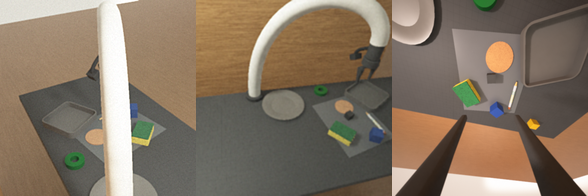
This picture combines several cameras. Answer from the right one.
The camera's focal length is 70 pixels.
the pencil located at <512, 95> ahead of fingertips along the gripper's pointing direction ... 21 cm
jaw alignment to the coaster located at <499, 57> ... Right 3 cm, up 7 cm
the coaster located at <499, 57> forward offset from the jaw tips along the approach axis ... 22 cm
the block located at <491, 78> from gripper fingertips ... 19 cm
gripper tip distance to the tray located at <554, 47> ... 31 cm
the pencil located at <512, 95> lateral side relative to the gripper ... Right
